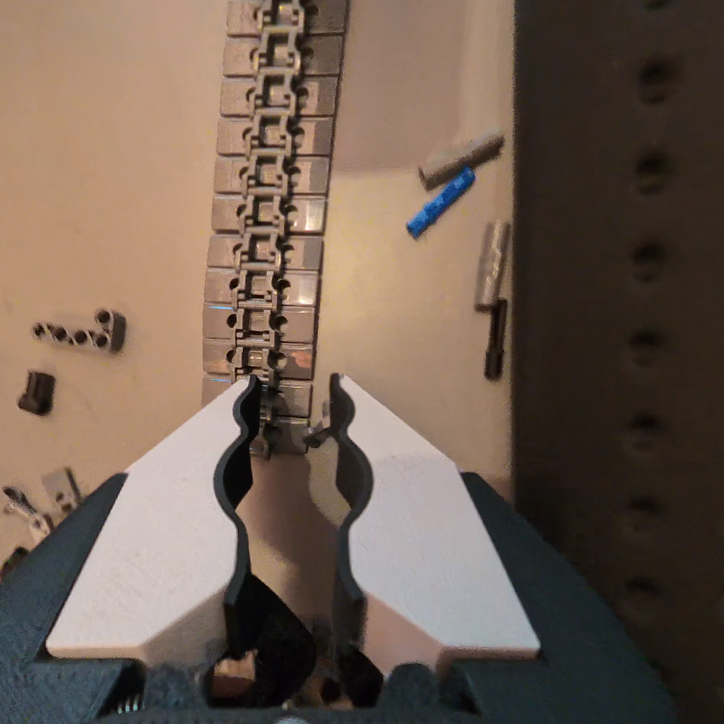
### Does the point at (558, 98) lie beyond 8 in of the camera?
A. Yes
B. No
B

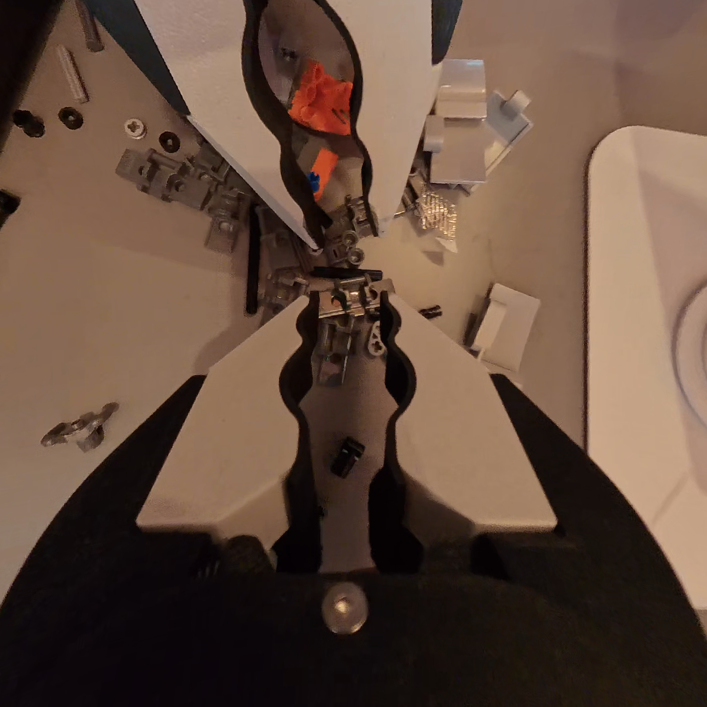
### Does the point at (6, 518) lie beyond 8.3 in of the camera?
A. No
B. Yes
A

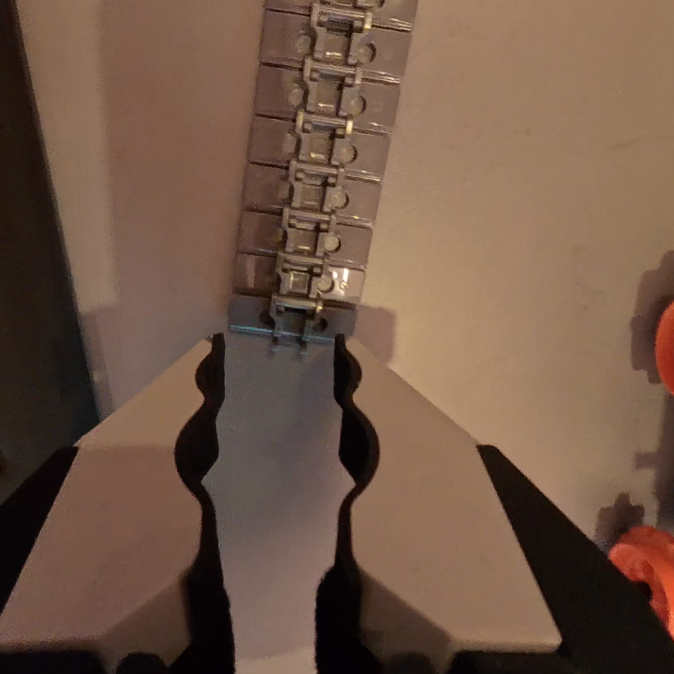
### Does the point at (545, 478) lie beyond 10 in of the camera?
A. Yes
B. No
B

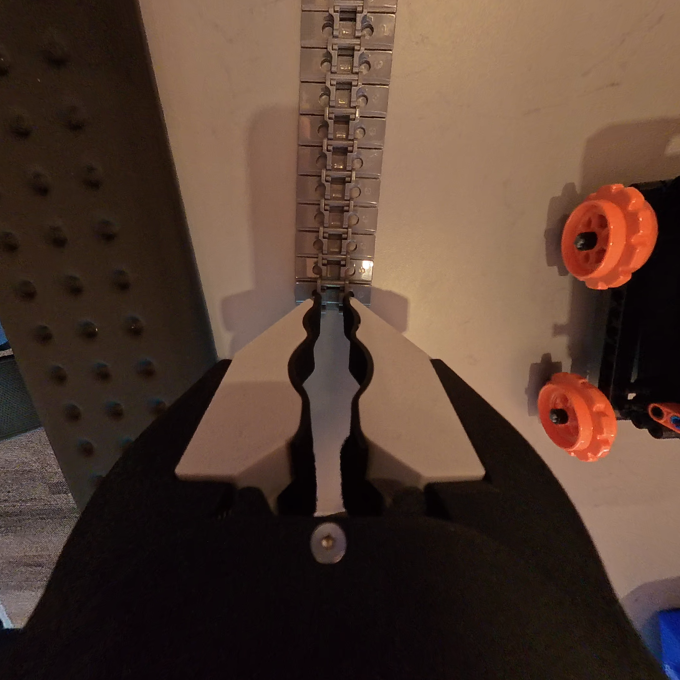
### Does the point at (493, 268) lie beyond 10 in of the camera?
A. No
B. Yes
A

